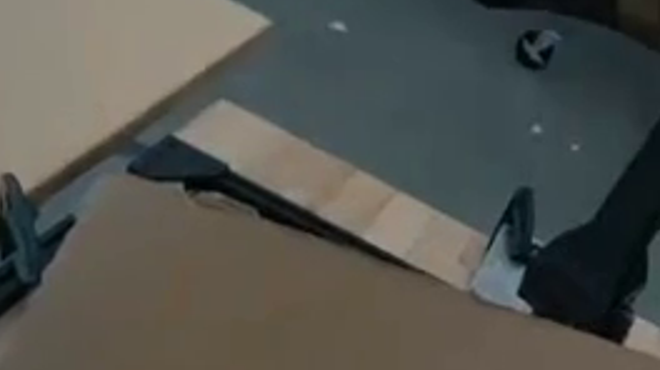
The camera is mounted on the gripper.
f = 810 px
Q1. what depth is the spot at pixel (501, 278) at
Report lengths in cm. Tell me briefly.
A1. Maybe 73.8 centimetres.

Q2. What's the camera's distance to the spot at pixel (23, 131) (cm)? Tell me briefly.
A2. I'd say 78.6 centimetres.

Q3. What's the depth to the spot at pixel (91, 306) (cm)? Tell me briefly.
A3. The spot at pixel (91, 306) sits about 38.2 centimetres away.

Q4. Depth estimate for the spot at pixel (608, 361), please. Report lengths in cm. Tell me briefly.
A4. Approximately 37.7 centimetres.

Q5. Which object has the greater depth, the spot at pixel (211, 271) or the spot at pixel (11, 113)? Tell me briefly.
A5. Probably the spot at pixel (11, 113).

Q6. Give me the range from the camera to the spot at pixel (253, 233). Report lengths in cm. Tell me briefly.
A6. I'd say 39.2 centimetres.

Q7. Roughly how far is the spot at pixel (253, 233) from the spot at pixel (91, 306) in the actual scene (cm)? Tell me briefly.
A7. Roughly 7.6 centimetres in a straight line.

